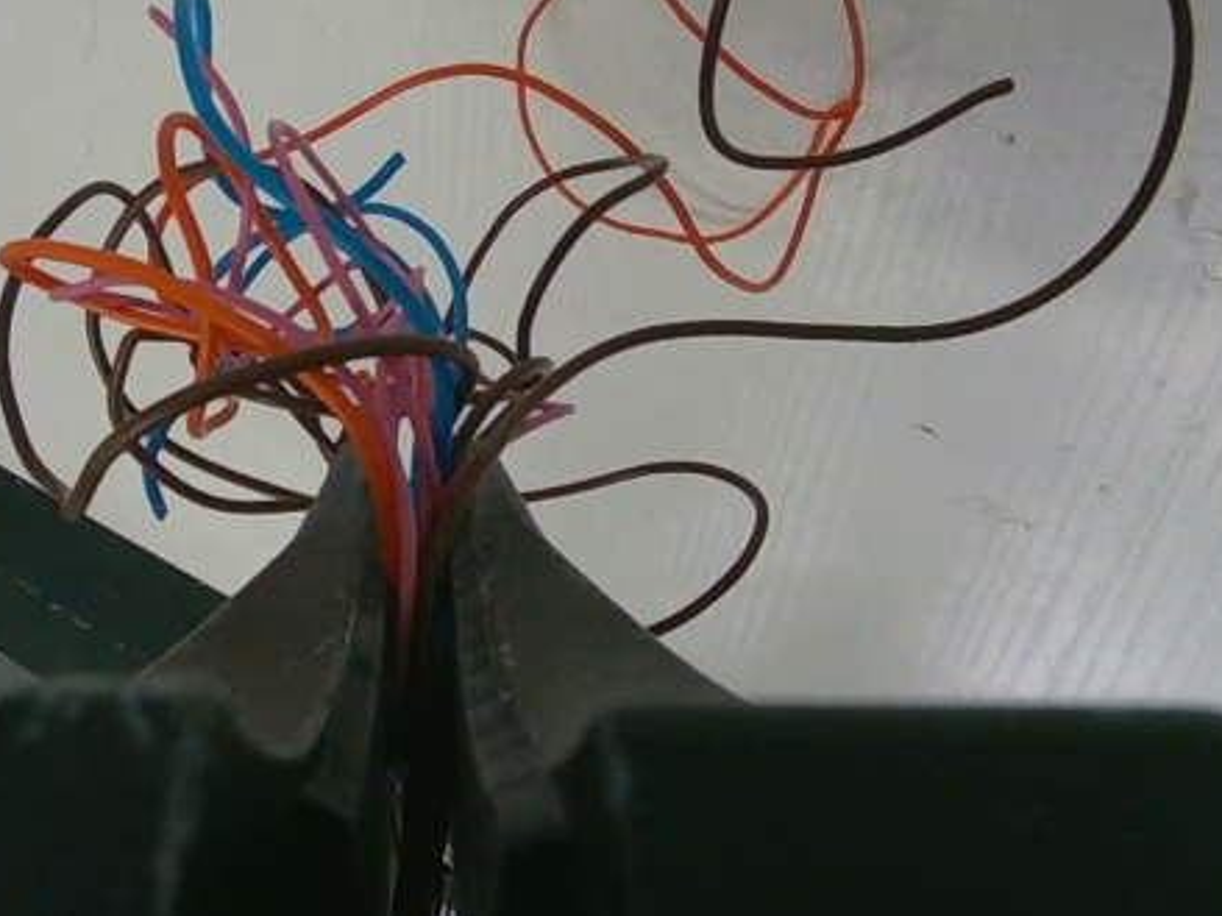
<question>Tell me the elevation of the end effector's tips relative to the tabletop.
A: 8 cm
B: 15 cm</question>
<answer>B</answer>
